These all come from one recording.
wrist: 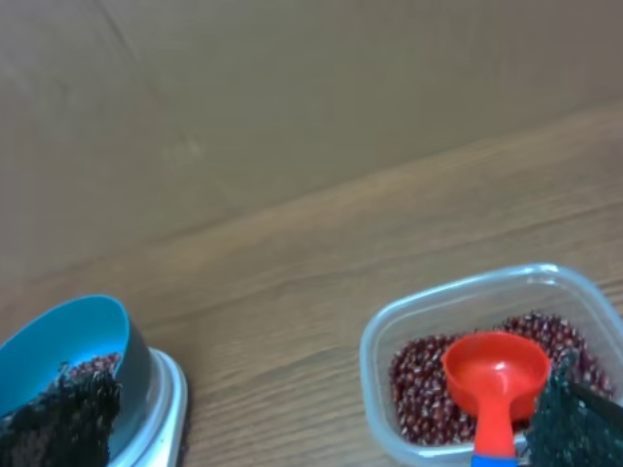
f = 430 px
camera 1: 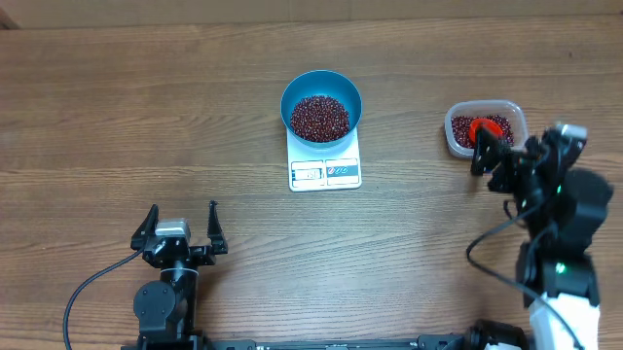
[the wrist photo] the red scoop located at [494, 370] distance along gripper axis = 16.2cm.
